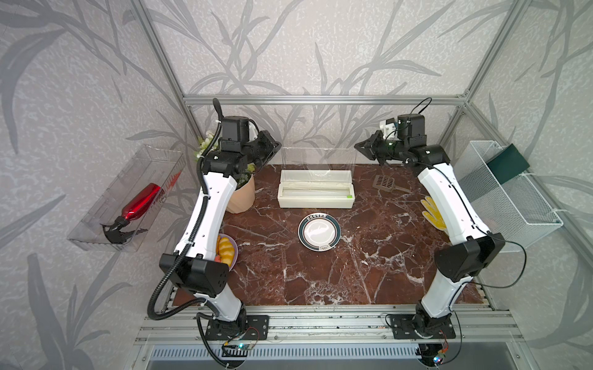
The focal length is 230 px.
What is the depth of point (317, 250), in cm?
90.7
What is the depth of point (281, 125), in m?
1.082
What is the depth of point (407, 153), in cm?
57.3
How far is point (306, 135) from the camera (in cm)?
112.9
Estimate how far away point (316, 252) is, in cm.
91.1
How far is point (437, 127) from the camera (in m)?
1.101
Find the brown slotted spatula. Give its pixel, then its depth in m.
(385, 182), 1.128 m
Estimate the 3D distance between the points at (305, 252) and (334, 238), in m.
0.135
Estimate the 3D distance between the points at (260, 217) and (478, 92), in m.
1.054
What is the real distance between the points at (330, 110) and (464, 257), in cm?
78.4
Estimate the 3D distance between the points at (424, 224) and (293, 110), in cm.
77.7
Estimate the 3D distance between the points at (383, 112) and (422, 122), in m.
0.503
